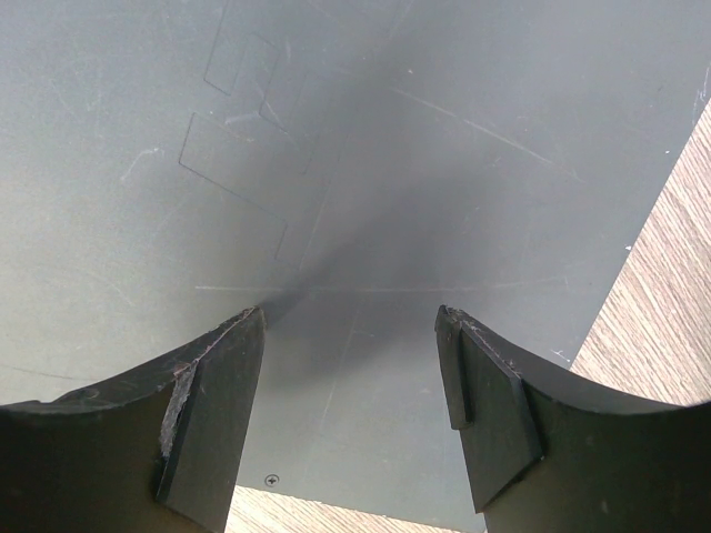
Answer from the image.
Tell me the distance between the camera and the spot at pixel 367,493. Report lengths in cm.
18.0 centimetres

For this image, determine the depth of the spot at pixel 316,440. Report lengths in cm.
17.0 centimetres

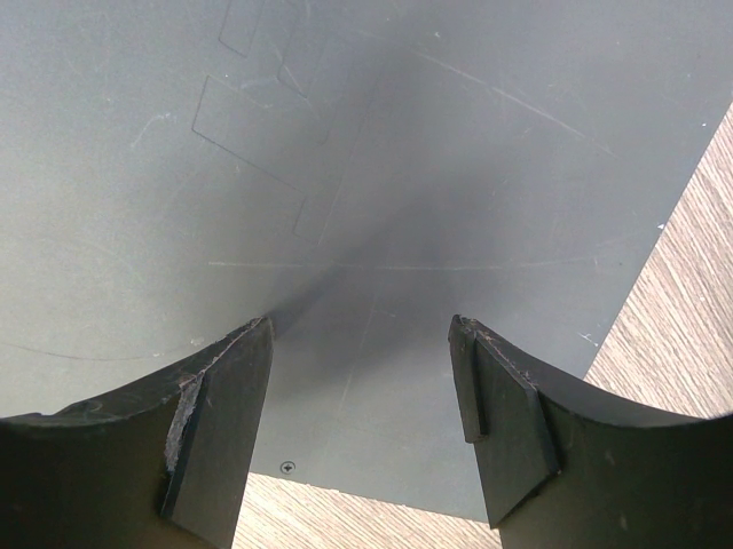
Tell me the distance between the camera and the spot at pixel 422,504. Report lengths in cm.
18.5 centimetres

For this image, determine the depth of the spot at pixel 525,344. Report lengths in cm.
17.1 centimetres

